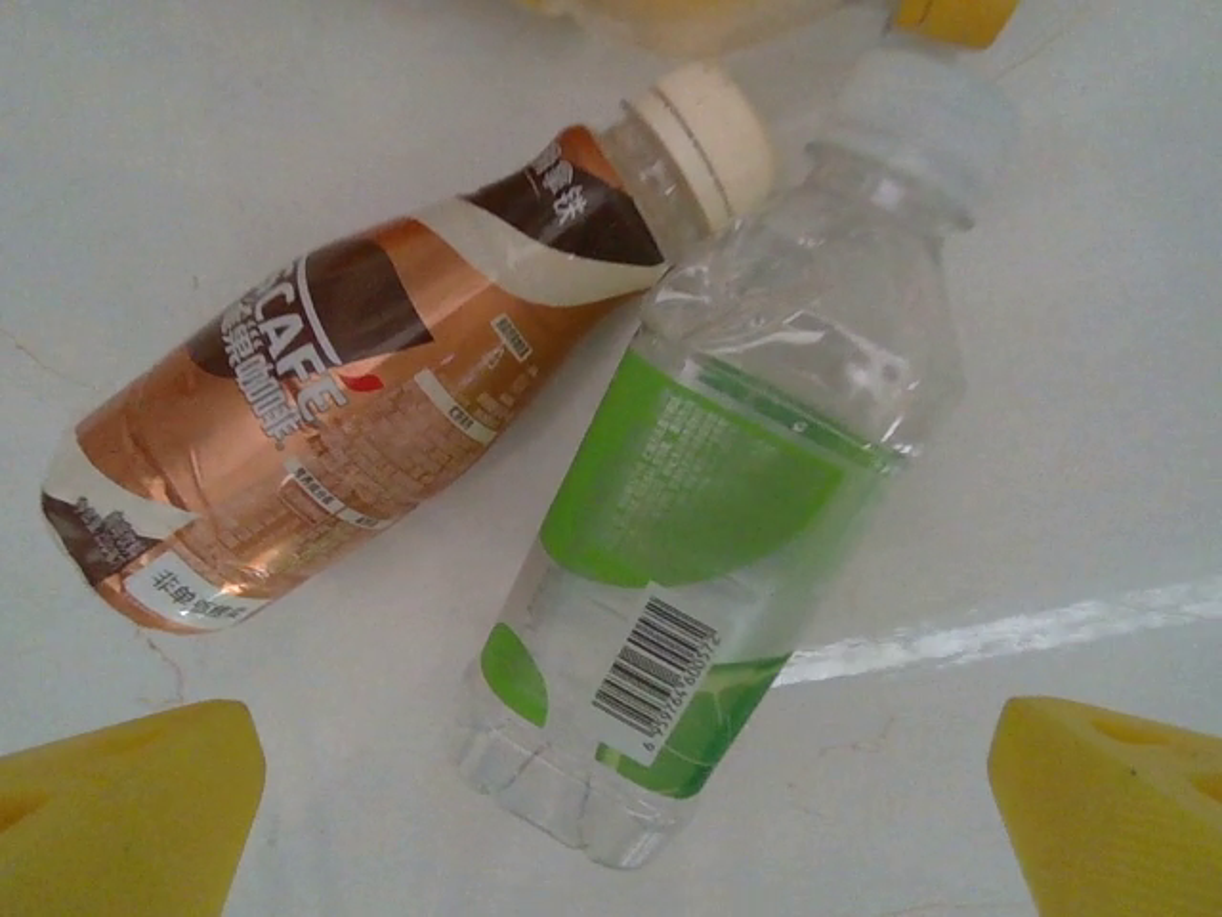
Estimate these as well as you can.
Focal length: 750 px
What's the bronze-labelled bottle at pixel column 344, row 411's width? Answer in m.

0.051 metres.

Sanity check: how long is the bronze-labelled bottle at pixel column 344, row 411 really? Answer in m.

0.161 metres.

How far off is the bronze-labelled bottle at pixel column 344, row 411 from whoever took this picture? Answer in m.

0.141 metres.

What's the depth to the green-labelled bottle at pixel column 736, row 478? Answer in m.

0.127 metres.

